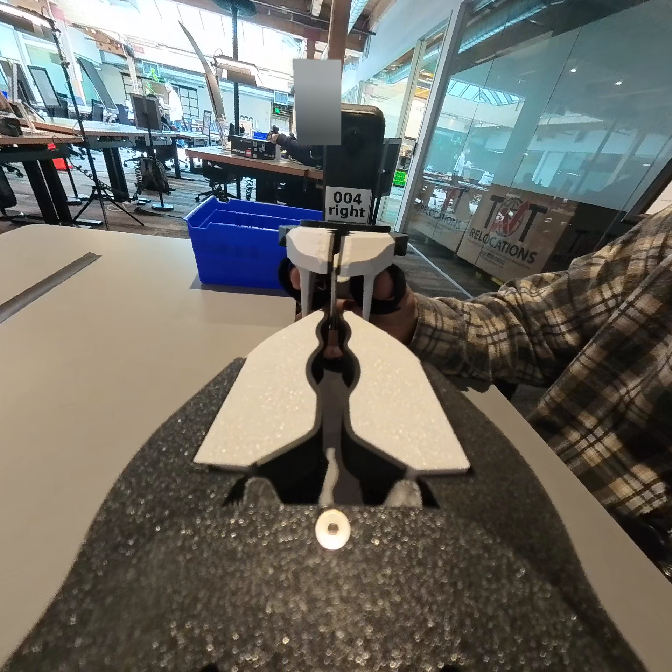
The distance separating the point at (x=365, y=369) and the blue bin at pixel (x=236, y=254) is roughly 416 millimeters.
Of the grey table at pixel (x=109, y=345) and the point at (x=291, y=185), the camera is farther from the point at (x=291, y=185).
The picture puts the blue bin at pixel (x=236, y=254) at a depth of 446 millimeters.
